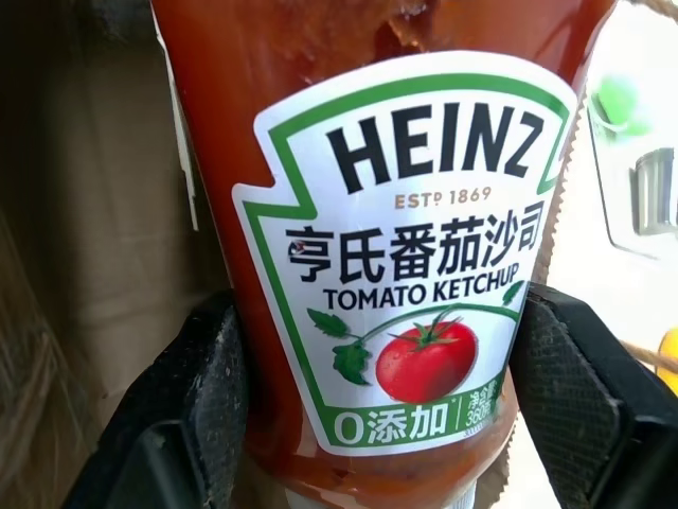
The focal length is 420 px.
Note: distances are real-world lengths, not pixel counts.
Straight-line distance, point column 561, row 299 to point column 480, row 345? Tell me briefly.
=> Looks like 21 mm.
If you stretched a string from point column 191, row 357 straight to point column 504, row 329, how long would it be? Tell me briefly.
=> My estimate is 53 mm.
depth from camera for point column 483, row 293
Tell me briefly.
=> Approximately 67 mm.
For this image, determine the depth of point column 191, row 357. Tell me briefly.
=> 66 mm or so.
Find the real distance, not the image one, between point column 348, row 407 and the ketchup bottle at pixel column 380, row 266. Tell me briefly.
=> It comes to 27 mm.
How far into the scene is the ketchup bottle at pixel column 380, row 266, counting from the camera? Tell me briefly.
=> 61 mm from the camera.
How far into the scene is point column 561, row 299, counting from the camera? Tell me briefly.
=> 78 mm from the camera.
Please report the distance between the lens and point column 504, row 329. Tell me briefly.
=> That's 73 mm.
